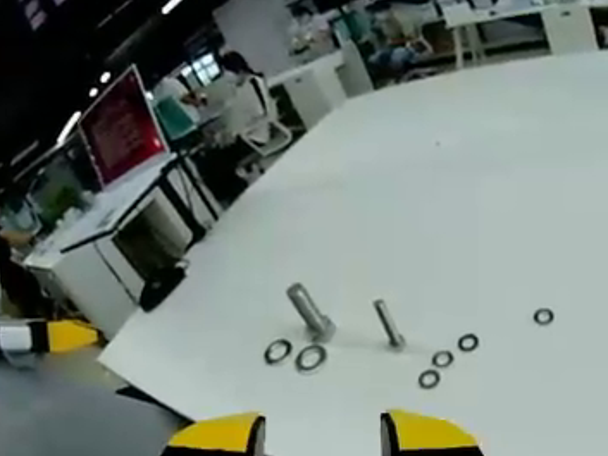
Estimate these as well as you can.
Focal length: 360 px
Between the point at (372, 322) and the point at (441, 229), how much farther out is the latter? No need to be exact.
About 3 inches

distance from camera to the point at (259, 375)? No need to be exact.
About 15 inches

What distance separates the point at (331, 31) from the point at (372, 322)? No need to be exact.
About 172 inches

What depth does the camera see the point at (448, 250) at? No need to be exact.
About 16 inches

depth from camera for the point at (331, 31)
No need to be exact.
About 156 inches

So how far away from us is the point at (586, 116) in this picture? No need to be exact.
About 20 inches

